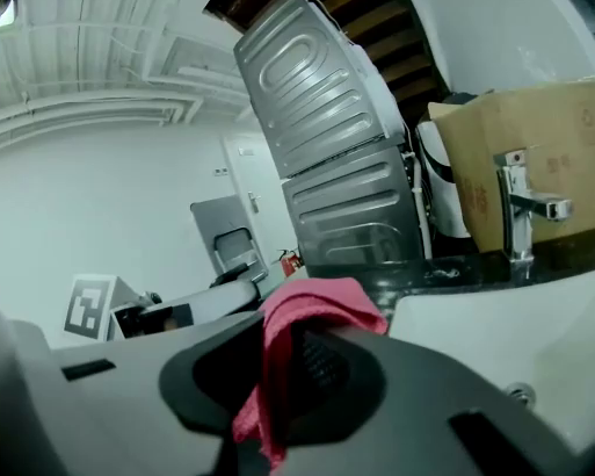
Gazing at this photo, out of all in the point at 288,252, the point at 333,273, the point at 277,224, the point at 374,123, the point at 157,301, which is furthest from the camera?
the point at 277,224

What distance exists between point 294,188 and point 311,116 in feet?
0.988

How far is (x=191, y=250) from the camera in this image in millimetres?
1701

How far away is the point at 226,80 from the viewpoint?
1.400 m

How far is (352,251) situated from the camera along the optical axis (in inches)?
27.21

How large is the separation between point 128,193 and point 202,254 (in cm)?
102.4

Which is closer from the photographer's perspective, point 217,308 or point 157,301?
point 217,308

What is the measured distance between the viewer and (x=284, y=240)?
9.119 ft

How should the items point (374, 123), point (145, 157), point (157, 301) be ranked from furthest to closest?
point (145, 157), point (374, 123), point (157, 301)

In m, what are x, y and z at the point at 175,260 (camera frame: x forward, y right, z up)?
(1.554, -1.244, -0.247)

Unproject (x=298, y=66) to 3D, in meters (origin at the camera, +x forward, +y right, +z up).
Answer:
(0.518, 0.022, 0.670)

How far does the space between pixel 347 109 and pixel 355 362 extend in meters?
0.677

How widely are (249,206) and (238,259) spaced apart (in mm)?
838

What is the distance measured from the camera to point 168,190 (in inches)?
61.55

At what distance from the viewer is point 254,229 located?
2366 mm

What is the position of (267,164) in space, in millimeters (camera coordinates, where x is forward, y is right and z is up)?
(2721, -487, 1220)

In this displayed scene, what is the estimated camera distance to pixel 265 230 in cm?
250.5

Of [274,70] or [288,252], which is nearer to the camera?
[274,70]

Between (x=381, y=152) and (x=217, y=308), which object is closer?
(x=217, y=308)

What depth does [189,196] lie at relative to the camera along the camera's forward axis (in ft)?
5.717

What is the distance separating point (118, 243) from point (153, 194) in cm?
60.9

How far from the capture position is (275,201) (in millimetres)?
2740

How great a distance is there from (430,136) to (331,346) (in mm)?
1385
